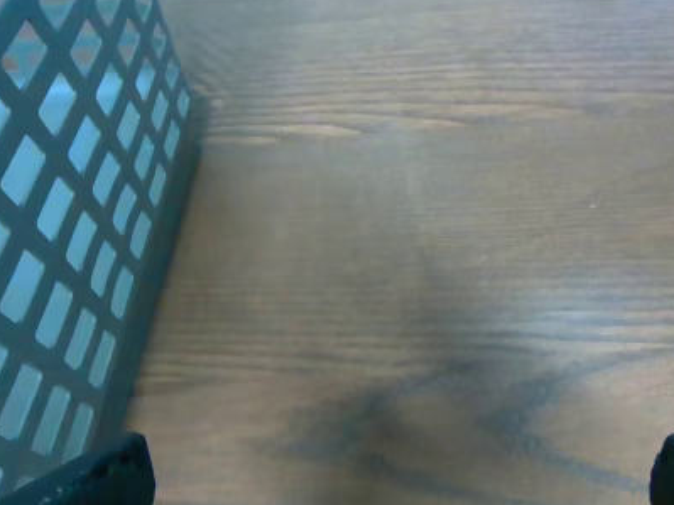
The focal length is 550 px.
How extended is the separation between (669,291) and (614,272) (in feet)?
0.10

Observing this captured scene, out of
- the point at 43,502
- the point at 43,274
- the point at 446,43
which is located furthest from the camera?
the point at 446,43

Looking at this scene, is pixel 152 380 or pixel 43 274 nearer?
pixel 43 274

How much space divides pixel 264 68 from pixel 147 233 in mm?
202

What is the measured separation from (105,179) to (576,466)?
264 millimetres

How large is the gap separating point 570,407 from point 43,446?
0.779 ft

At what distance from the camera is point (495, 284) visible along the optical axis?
31.3 cm

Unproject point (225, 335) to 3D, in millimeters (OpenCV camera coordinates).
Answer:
(-64, 48, 328)

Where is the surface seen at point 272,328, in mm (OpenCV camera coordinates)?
(-36, 44, 325)

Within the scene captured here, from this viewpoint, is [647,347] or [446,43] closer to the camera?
[647,347]

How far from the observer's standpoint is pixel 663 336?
0.907 feet

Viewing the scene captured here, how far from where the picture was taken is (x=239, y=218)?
1.232 feet

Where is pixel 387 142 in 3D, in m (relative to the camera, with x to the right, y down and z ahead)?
(0.037, -0.077, 0.390)

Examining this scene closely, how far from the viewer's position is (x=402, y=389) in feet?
0.95

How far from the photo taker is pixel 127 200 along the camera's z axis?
29.7 cm

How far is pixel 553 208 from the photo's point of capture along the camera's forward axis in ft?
1.10

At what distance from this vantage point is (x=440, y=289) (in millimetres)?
318

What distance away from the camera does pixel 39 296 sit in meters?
0.23

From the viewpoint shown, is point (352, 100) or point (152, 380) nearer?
point (152, 380)

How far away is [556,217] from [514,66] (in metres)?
0.14

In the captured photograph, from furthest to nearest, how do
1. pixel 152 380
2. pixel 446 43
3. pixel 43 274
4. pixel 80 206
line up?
1. pixel 446 43
2. pixel 152 380
3. pixel 80 206
4. pixel 43 274

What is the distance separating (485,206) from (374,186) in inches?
2.98

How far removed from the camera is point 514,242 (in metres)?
0.33
